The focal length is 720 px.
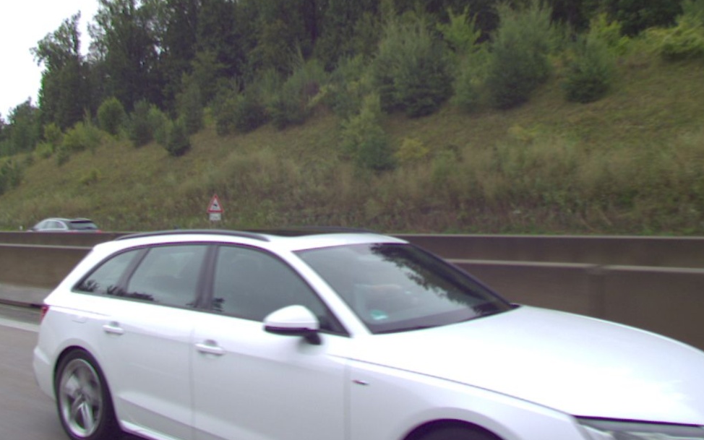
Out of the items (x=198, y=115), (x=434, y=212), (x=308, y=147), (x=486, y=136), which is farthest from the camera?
(x=198, y=115)

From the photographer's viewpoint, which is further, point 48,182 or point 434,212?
point 48,182

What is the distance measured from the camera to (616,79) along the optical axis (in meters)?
39.2

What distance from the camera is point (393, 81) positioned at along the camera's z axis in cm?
4697

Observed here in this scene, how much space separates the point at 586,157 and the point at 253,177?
20.3 m

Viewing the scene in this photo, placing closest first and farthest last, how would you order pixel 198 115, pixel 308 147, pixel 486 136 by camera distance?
pixel 486 136 → pixel 308 147 → pixel 198 115

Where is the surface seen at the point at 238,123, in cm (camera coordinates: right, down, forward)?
(-906, -751, 5683)

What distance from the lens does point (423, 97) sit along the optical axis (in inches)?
1765

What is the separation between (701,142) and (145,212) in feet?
118

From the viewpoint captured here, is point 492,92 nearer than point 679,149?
No

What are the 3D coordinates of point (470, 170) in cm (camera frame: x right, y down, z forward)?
(553, -231, 3451)

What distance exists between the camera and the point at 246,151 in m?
52.9

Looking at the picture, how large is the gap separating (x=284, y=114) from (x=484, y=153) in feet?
74.0

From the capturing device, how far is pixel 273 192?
43544 millimetres

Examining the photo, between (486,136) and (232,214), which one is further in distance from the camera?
(232,214)

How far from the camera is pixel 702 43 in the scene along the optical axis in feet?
122

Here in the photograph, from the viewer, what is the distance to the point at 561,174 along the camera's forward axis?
104 ft

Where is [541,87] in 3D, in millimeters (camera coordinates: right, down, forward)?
(10779, -7396, 42082)

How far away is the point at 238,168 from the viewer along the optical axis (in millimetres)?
47205

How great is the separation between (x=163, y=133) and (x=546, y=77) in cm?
3576

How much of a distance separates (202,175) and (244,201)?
9.17 m

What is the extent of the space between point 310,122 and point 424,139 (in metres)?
13.6

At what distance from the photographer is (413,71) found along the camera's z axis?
44.9m
